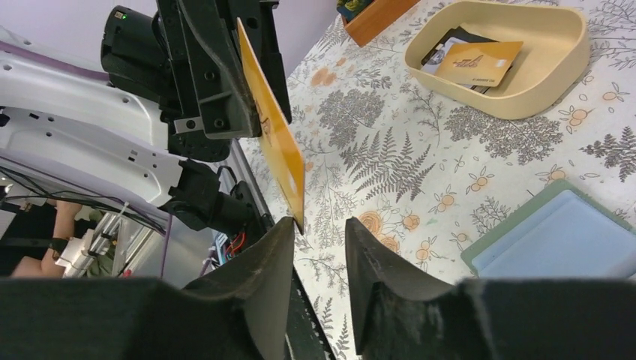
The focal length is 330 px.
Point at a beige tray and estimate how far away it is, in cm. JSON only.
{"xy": [548, 26], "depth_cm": 31.3}
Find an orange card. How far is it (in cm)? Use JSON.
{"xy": [272, 115], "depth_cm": 12.5}
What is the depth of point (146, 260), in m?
0.823
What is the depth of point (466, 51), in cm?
36.6
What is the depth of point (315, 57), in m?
0.684
